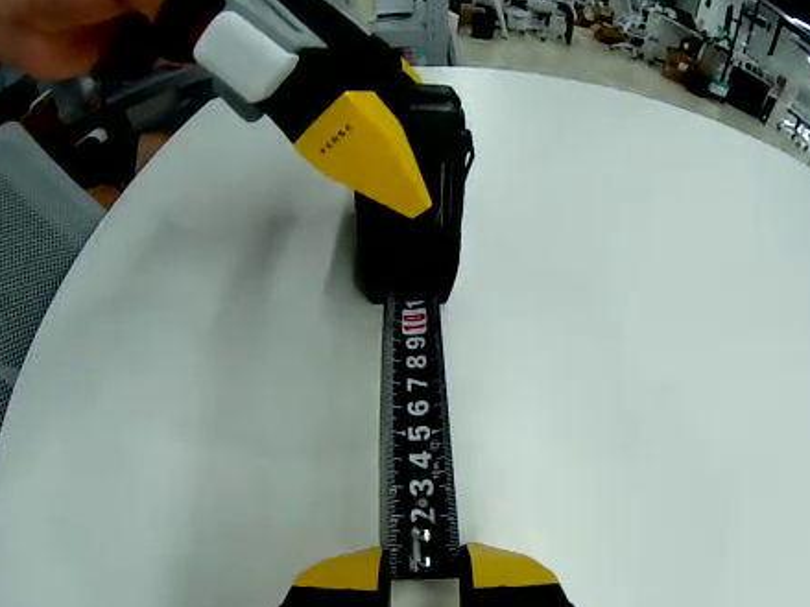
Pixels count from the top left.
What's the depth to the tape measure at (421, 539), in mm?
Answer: About 114 millimetres
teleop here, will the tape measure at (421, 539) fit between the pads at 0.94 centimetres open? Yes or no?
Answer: No
